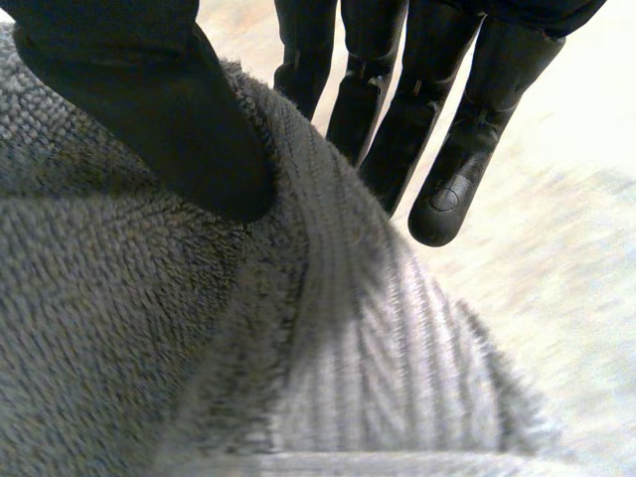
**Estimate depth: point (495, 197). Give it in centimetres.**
Estimated at 50.8 cm.

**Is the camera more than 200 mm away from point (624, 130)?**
Yes

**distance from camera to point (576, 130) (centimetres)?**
Looks like 49.8 cm.

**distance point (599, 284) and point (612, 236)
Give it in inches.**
Best guess: 2.4 in.

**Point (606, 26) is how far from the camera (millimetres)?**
That's 513 mm.

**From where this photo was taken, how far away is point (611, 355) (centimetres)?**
Looks like 44.8 cm.

